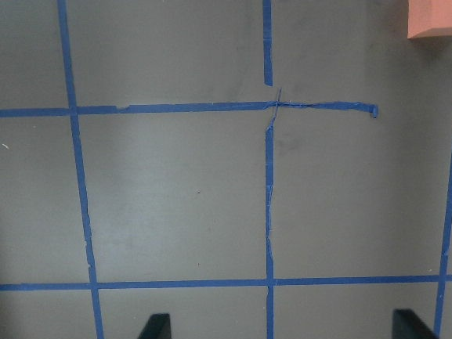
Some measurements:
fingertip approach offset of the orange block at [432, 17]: 23.9 cm.
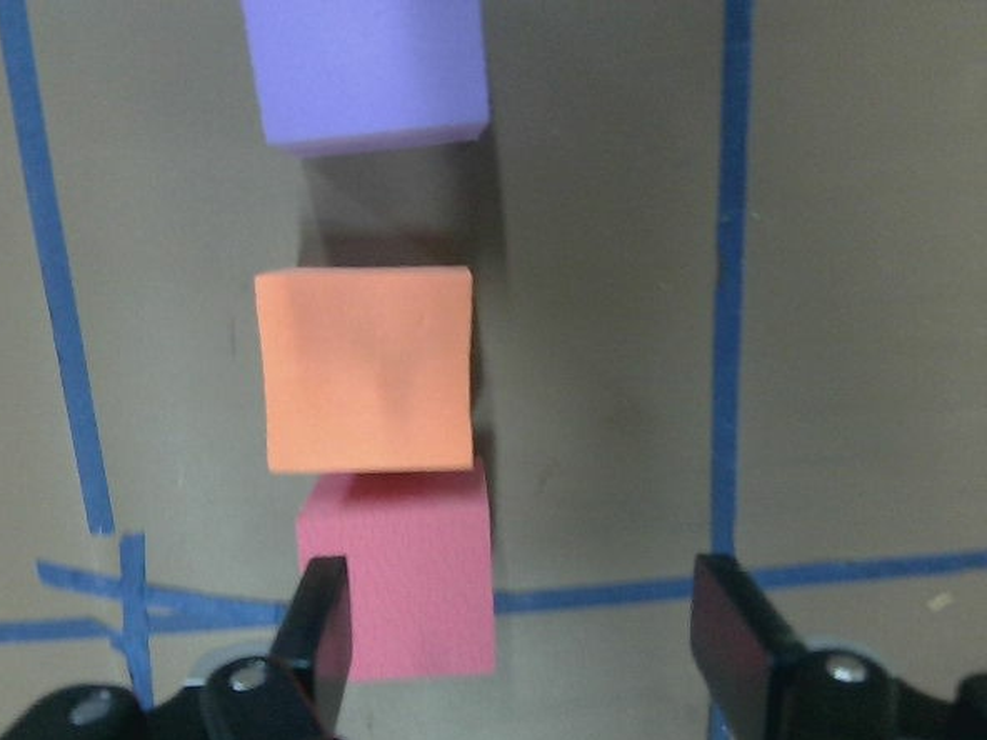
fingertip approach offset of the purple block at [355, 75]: 6.2 cm.
